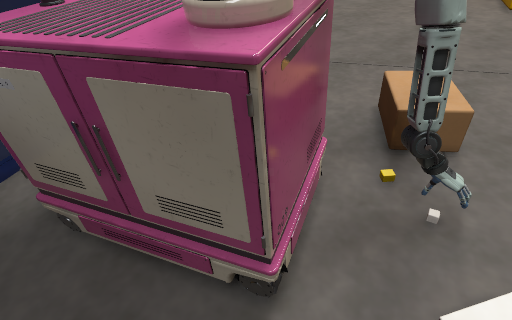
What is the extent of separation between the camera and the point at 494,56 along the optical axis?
183.0 centimetres

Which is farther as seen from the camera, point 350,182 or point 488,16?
point 488,16

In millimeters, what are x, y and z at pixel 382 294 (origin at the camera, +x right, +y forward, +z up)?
(312, 753, -331)

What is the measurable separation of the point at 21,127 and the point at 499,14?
3267mm

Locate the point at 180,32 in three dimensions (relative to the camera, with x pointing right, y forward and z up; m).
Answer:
(-0.118, 0.476, 0.198)

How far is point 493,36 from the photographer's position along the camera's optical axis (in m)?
2.10

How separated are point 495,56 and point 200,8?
6.812 ft

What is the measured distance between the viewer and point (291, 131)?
59.3 centimetres

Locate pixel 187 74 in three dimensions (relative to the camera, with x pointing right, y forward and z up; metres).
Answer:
(-0.096, 0.427, 0.119)

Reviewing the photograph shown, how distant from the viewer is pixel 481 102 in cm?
142.8

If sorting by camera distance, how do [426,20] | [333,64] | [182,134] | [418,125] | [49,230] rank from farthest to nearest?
[333,64] > [49,230] > [418,125] > [426,20] > [182,134]

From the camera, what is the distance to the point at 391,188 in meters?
1.03

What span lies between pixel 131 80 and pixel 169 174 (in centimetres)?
18.9

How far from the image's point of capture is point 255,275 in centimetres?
68.7

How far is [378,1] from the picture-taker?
10.314ft

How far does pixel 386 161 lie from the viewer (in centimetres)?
114.8

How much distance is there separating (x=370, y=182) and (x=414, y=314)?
0.45 m

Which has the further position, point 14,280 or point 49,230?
point 49,230

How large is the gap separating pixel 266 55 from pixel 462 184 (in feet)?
2.38

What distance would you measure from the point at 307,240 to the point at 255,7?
0.66 m

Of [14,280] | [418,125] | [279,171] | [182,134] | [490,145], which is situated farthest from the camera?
[490,145]

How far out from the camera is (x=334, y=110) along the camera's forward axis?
1474mm
